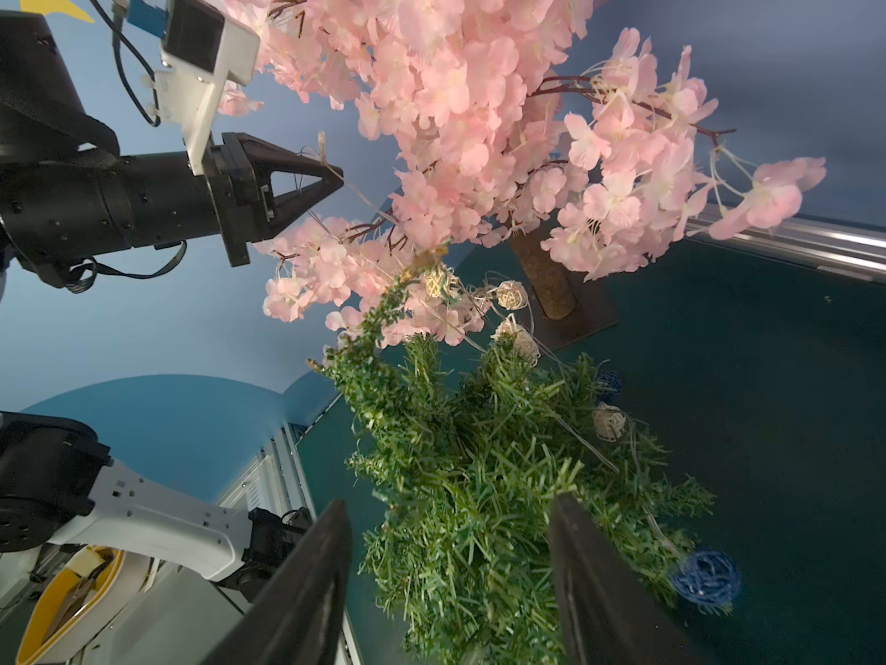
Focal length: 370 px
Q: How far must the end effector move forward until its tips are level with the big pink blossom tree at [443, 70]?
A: around 0.244 meters
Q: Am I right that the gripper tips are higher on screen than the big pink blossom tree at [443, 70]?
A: no
